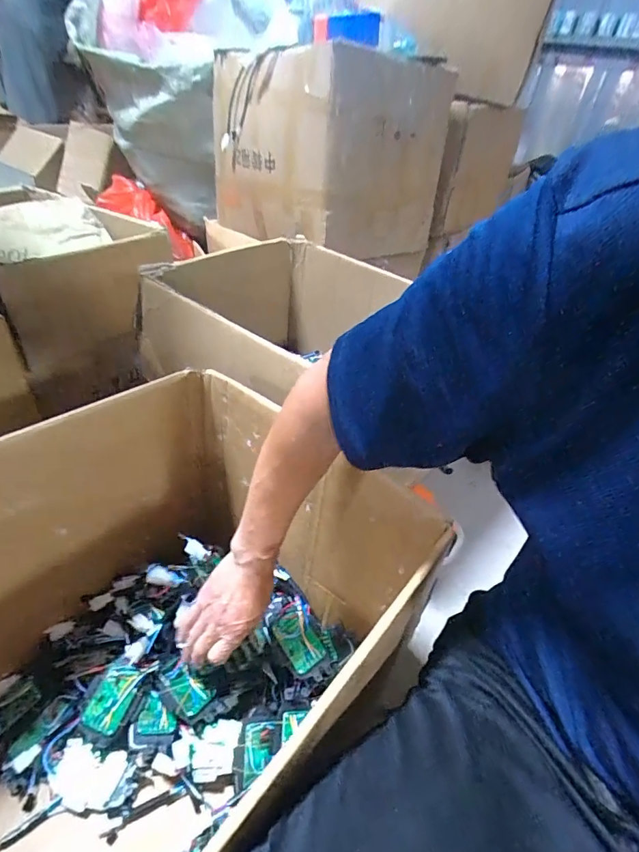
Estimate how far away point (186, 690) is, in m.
0.619
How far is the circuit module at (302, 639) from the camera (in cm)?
65.9
